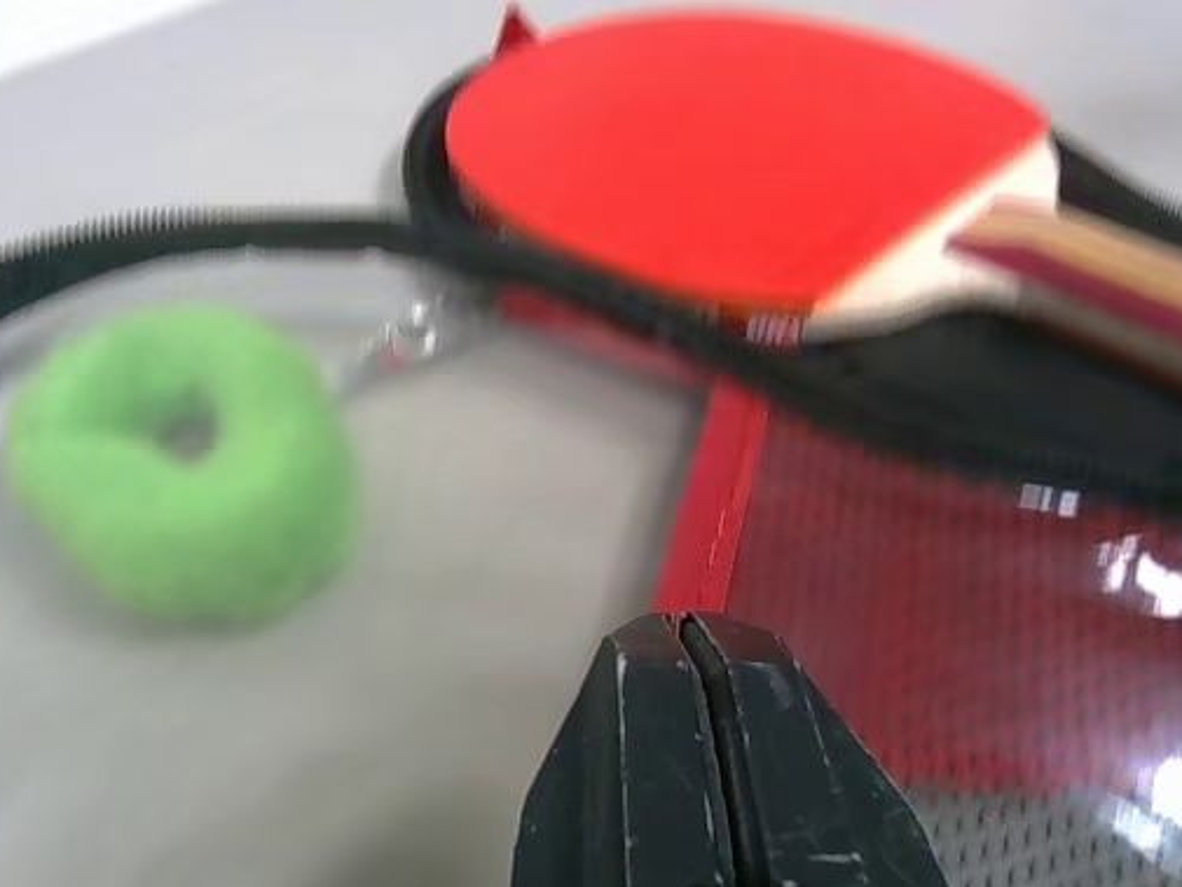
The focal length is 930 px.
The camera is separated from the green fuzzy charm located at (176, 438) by 16.7 cm.
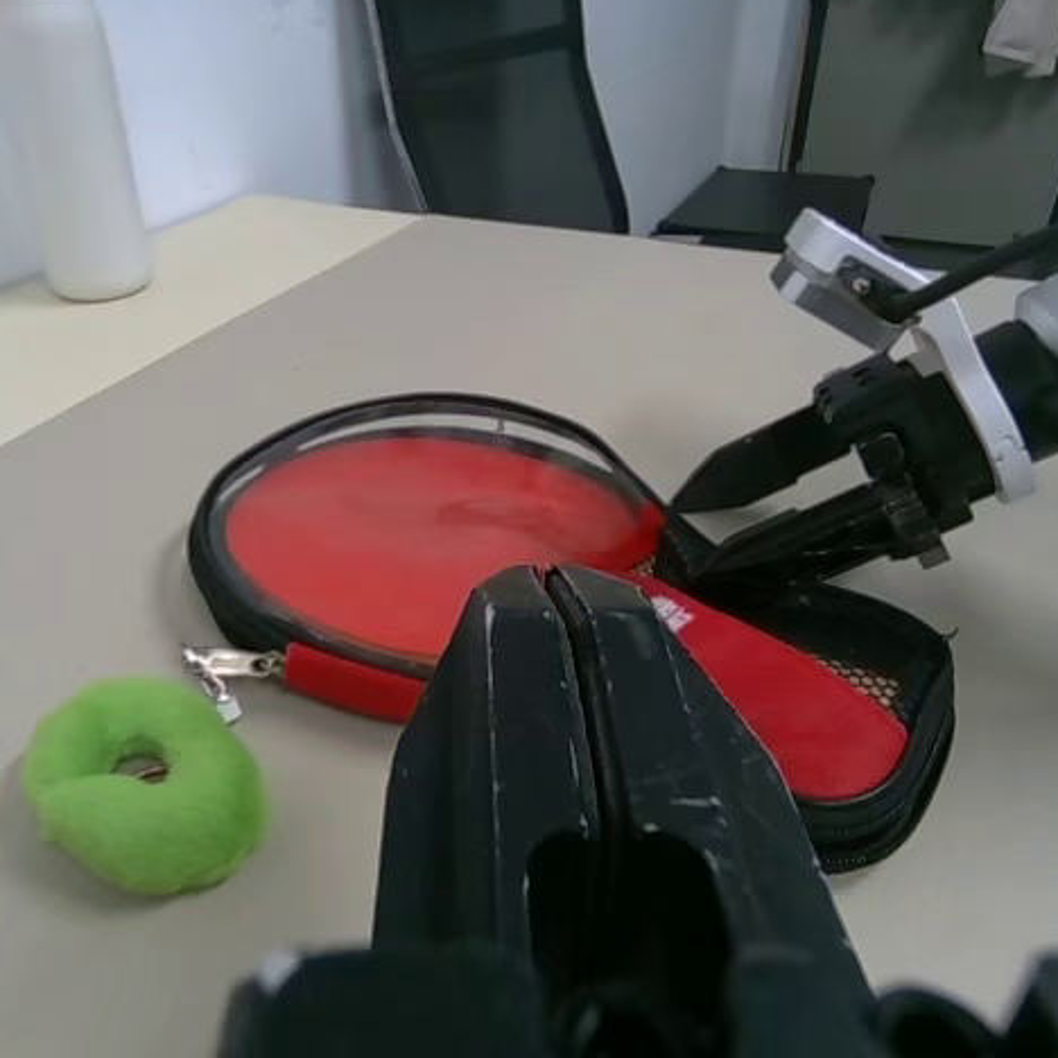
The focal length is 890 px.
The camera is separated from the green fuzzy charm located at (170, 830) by 22.5 cm.
